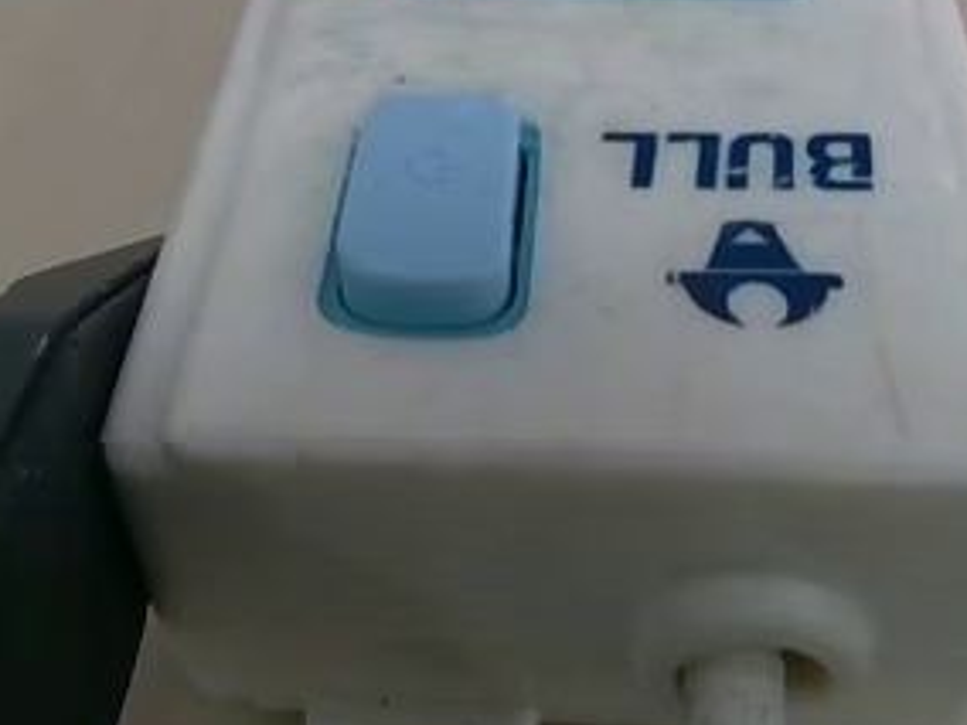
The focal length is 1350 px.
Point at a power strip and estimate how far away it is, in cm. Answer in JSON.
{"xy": [600, 100], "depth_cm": 9.0}
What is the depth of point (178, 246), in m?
0.082
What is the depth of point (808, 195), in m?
0.083
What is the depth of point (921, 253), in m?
0.080
